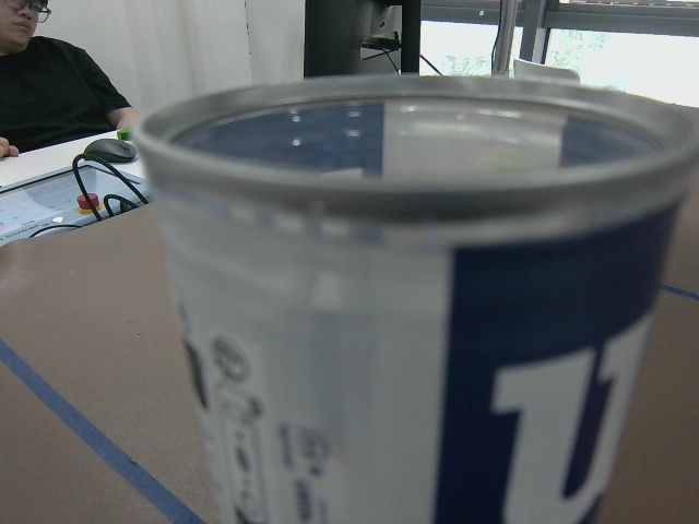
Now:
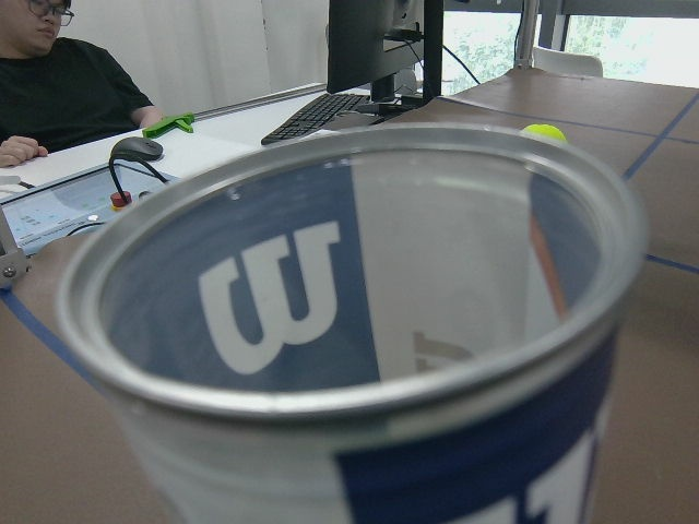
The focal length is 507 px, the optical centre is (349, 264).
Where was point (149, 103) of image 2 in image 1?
[126, 104]
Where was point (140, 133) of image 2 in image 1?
[114, 135]
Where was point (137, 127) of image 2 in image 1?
[113, 128]
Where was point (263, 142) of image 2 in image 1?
hidden
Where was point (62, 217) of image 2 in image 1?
[27, 219]
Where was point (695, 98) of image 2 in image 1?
[664, 114]
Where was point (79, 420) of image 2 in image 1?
[17, 429]
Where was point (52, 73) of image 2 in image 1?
[28, 72]
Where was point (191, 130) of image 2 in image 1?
hidden
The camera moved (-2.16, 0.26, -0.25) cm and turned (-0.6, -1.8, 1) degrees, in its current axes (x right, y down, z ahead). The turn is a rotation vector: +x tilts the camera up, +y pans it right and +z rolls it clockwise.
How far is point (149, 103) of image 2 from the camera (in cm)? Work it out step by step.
Match in image 1: (126, 104)
Lens distortion: small
Corrected for the turn = (126, 104) rotated by (0.6, 1.8, -1) degrees = (141, 104)
Disparity in x = 141 - 149 = -8 px, too small to triangulate
Depth by eye ≈ 163.2 cm
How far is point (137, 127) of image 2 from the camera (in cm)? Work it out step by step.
Match in image 1: (113, 128)
Lens distortion: small
Corrected for the turn = (113, 128) rotated by (0.6, 1.8, -1) degrees = (129, 128)
Disparity in x = 129 - 137 = -8 px, too small to triangulate
Depth by eye ≈ 156.8 cm
